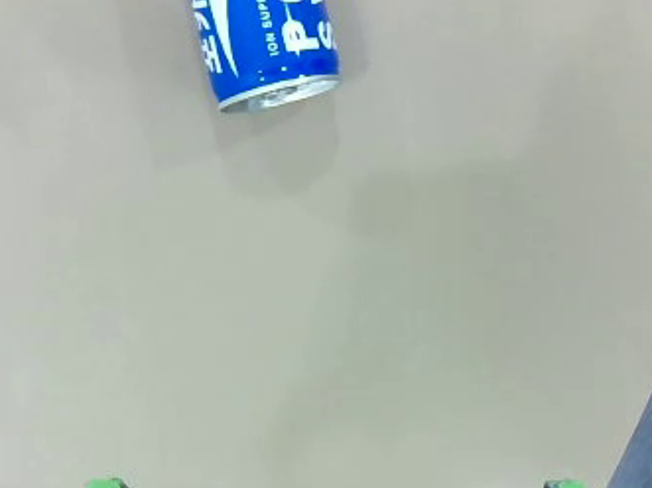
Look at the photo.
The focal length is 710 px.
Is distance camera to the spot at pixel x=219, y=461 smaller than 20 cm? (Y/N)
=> N.
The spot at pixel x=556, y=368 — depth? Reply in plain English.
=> Looks like 33.8 cm.
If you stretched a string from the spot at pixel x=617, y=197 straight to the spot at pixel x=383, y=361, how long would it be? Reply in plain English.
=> Close to 14.0 cm.
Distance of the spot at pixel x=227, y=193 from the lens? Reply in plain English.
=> It's roughly 31.8 cm from the lens.
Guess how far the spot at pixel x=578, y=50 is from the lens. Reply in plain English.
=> Somewhere near 32.4 cm.
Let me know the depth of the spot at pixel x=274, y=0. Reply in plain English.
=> Its depth is about 25.9 cm.
